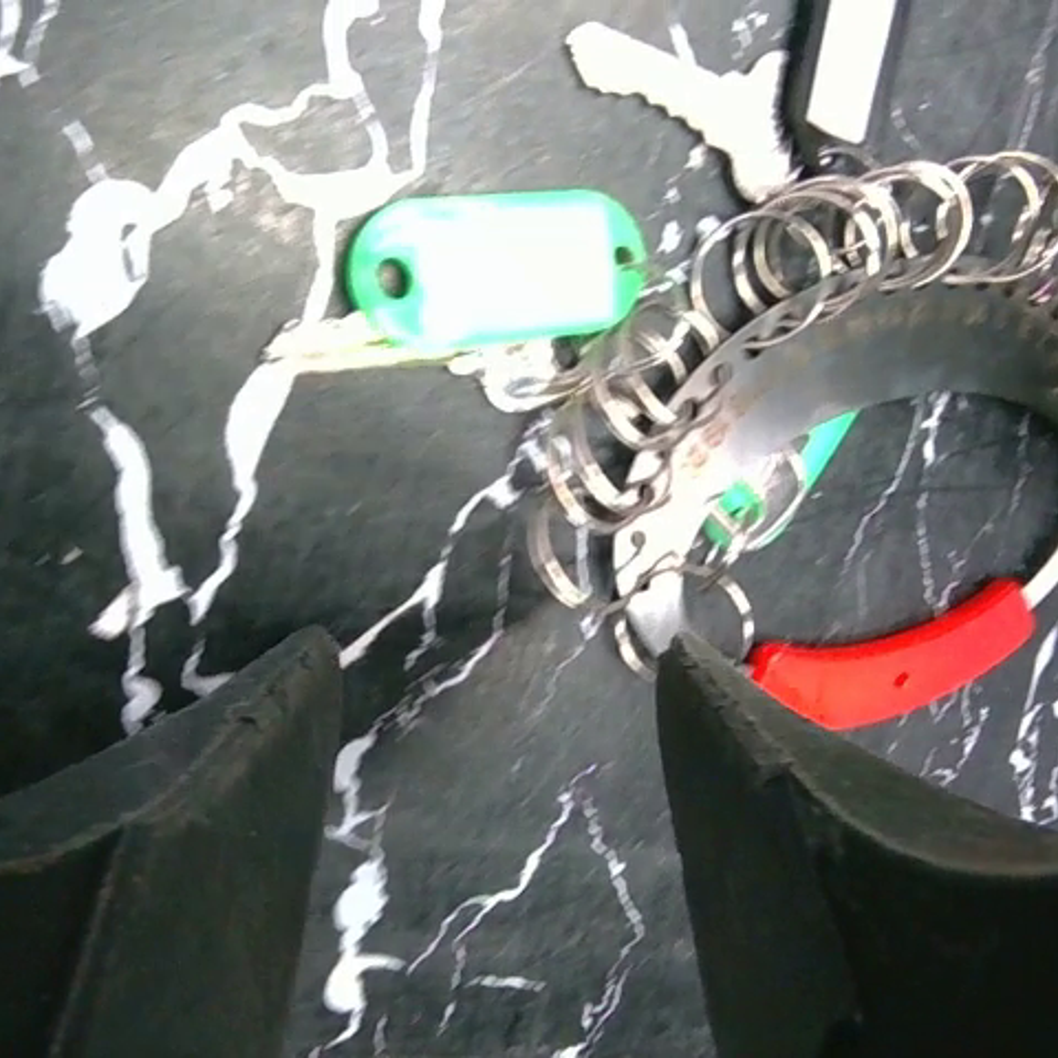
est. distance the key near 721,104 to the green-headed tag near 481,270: 5.5 cm
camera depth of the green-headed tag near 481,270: 13.9 cm
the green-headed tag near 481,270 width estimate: 2.2 cm
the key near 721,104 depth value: 15.8 cm
